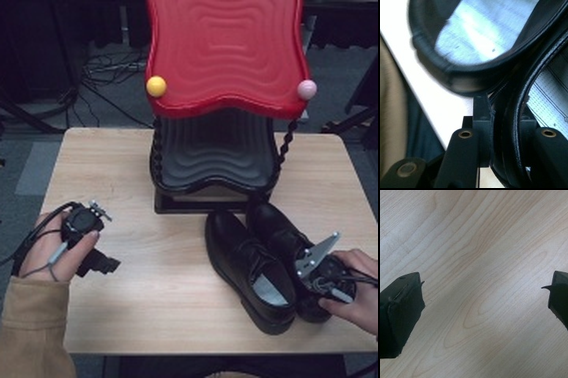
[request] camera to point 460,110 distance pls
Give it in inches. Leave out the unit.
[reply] 7.1
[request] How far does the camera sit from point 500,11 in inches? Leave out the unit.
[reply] 6.7
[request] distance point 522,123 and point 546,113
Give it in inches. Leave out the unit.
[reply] 4.6
